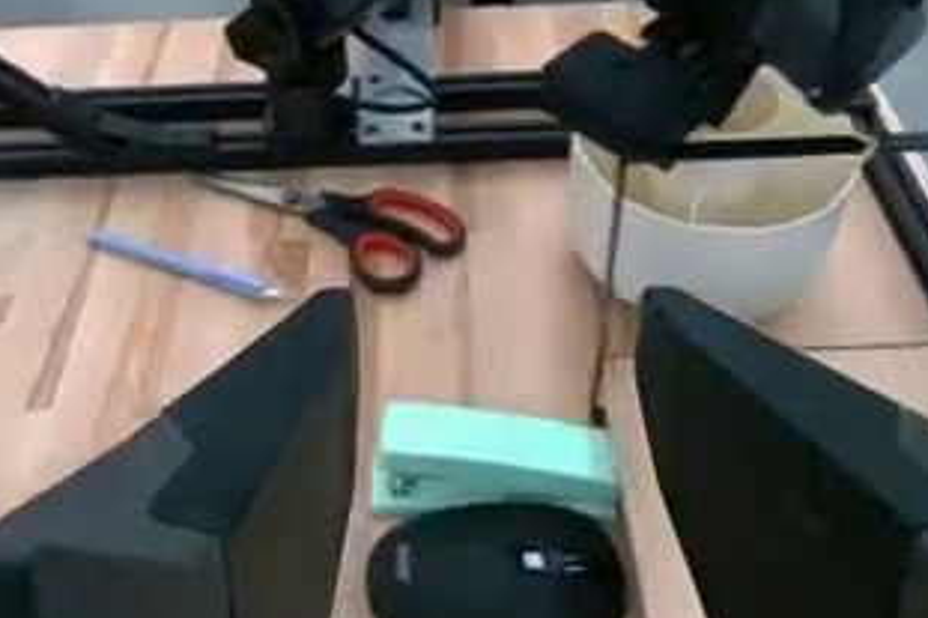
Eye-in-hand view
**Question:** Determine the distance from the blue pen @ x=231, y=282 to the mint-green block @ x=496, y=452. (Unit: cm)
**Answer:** Around 21.7 cm.

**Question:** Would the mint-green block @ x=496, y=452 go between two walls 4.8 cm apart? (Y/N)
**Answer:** Y

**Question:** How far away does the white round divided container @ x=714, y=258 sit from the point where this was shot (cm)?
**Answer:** Roughly 50.1 cm from the viewpoint.

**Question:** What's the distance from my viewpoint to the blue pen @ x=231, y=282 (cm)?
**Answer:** The depth is 58.5 cm.

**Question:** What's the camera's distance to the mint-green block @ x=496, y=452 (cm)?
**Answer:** Approximately 43.8 cm.

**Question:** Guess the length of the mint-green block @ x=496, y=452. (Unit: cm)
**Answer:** Estimated 10.9 cm.

